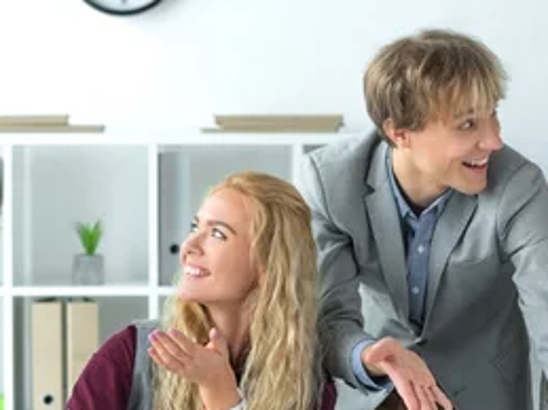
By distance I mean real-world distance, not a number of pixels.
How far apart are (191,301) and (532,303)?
1.80ft

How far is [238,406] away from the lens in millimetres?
2257

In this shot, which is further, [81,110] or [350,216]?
[81,110]

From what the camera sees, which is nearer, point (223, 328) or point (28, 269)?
point (223, 328)

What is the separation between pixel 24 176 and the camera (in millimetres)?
4230

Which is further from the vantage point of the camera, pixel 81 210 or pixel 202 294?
pixel 81 210

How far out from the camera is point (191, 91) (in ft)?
14.3

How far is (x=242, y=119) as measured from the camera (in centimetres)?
412

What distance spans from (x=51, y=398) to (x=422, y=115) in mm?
1822

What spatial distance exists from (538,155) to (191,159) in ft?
3.08

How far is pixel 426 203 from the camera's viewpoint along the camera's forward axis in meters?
2.80

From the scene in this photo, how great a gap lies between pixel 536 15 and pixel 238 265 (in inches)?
83.0

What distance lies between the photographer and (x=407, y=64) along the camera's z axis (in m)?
2.69

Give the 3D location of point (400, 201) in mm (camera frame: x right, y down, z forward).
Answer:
(219, -5, 2796)

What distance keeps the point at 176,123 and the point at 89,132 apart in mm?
275

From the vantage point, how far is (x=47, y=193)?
4.43 m

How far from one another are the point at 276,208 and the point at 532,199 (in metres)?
0.46

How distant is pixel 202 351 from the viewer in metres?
2.16

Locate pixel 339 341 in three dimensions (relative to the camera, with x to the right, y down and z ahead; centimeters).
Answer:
(10, 22, 255)

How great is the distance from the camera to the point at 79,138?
410cm

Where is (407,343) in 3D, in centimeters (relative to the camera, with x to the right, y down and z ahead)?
(23, 24, 279)
